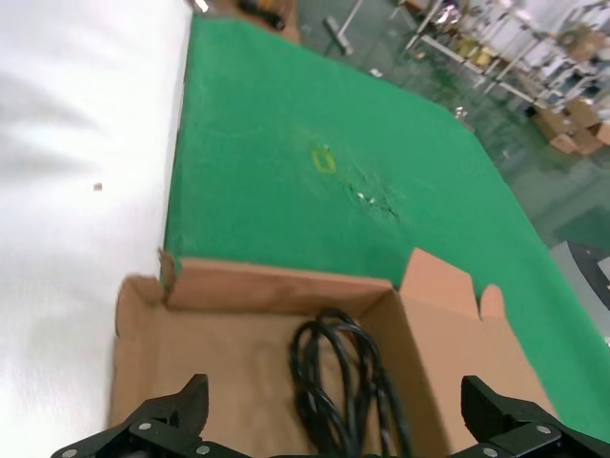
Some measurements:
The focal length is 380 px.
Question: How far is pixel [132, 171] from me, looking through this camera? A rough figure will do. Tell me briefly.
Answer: Pixel [132, 171] lies at roughly 0.33 meters from the camera.

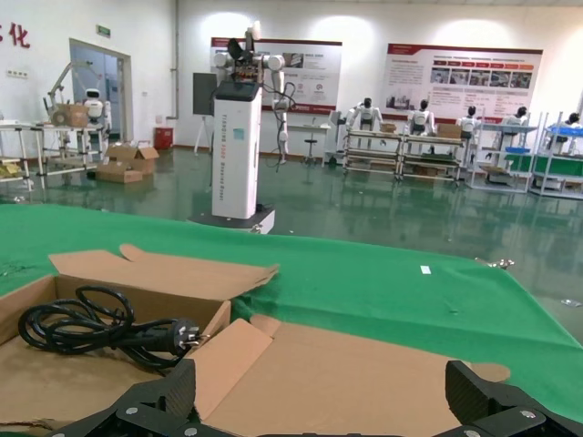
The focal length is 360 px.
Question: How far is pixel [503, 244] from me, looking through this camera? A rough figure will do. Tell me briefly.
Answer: Pixel [503, 244] lies at roughly 3.28 meters from the camera.

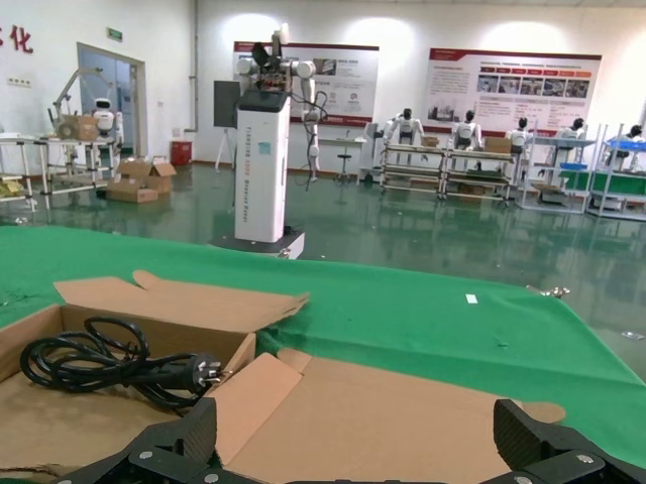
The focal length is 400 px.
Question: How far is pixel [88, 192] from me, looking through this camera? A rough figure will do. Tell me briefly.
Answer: Pixel [88, 192] lies at roughly 4.86 meters from the camera.

